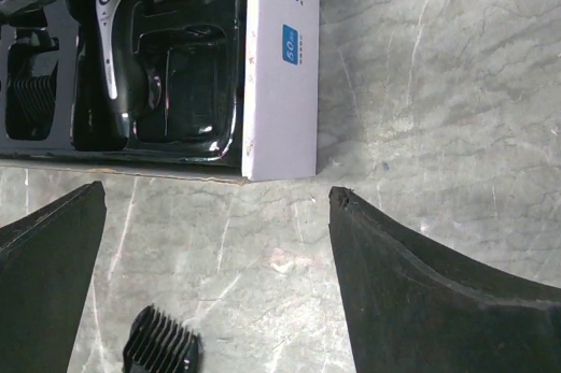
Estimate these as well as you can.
the small black plastic comb attachment distance from fingertips: 7 in
